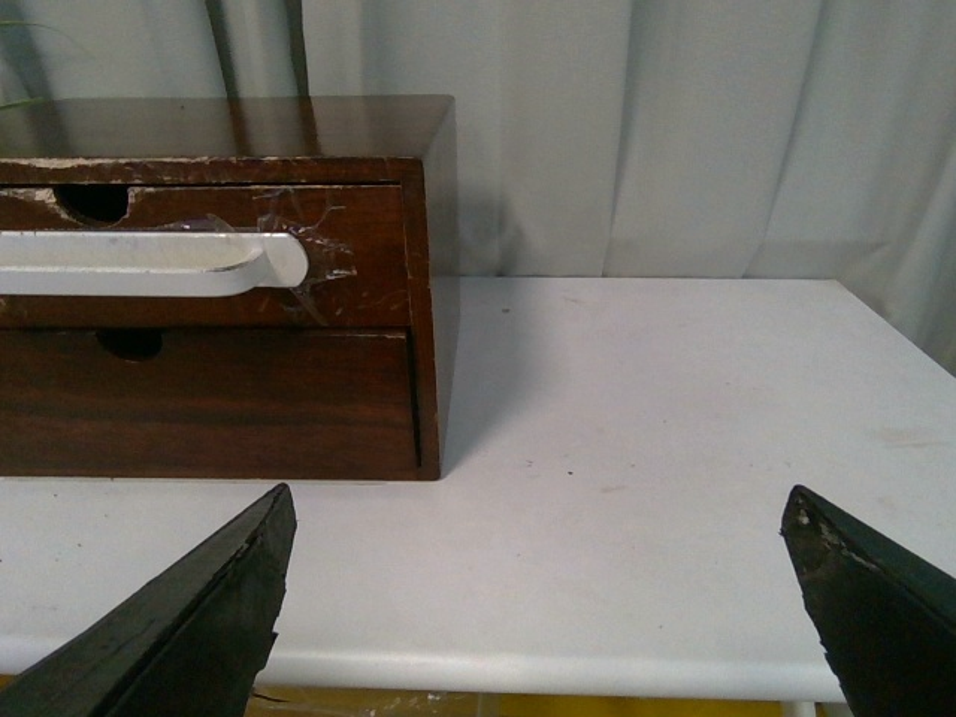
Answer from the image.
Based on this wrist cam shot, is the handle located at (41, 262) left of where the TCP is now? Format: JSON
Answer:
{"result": true}
